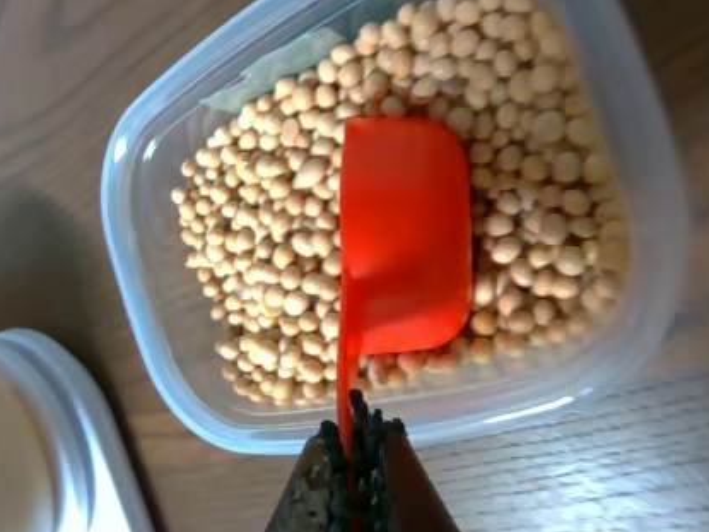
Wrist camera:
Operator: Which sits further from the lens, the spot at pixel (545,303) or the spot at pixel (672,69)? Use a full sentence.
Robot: Of the spot at pixel (672,69) and the spot at pixel (545,303), the one sitting further away is the spot at pixel (672,69).
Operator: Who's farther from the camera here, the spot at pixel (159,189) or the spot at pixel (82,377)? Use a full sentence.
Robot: Measured from the camera, the farther of the spot at pixel (159,189) and the spot at pixel (82,377) is the spot at pixel (82,377).
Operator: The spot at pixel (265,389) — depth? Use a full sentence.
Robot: The range from the camera to the spot at pixel (265,389) is 177mm.
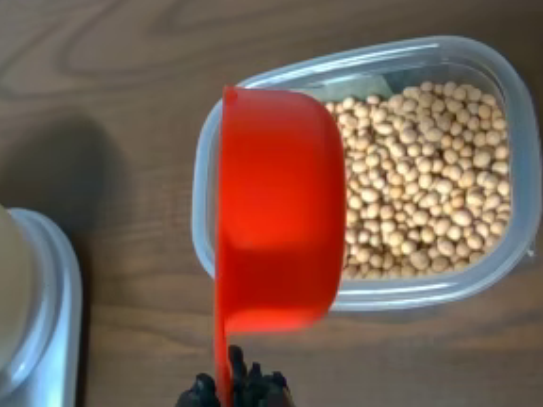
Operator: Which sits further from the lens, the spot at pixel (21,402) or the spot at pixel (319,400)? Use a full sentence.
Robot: Of the spot at pixel (319,400) and the spot at pixel (21,402), the one sitting further away is the spot at pixel (21,402).
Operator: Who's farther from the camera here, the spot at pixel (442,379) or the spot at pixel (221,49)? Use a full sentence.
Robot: Measured from the camera, the farther of the spot at pixel (442,379) and the spot at pixel (221,49) is the spot at pixel (221,49).
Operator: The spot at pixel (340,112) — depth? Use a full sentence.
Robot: The range from the camera to the spot at pixel (340,112) is 314mm.
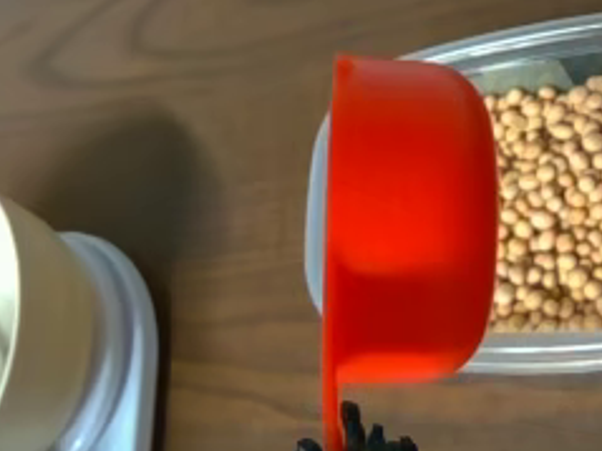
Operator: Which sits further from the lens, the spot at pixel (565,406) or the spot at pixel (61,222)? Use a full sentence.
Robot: Of the spot at pixel (61,222) and the spot at pixel (565,406), the one sitting further away is the spot at pixel (61,222).
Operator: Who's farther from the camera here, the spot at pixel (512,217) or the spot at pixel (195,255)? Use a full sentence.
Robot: Measured from the camera, the farther of the spot at pixel (512,217) and the spot at pixel (195,255) is the spot at pixel (195,255).
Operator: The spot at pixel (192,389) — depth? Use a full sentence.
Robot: The range from the camera to the spot at pixel (192,389) is 427mm.
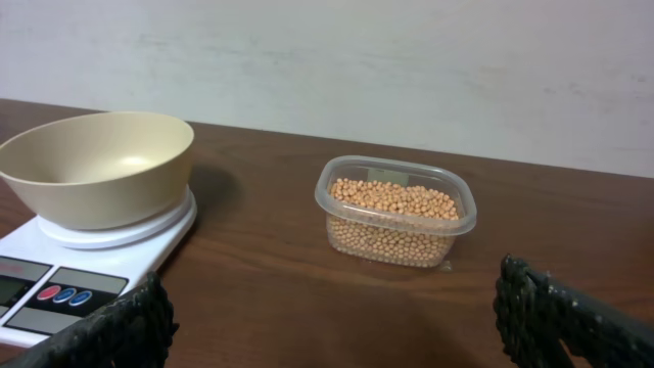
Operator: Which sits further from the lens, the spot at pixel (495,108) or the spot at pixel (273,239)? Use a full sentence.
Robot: Of the spot at pixel (273,239) and the spot at pixel (495,108), the one sitting further away is the spot at pixel (495,108).
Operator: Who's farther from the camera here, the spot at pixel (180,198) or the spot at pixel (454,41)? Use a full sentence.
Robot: Measured from the camera, the farther of the spot at pixel (180,198) and the spot at pixel (454,41) is the spot at pixel (454,41).
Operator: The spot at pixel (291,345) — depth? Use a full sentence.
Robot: The range from the camera to the spot at pixel (291,345) is 264mm.
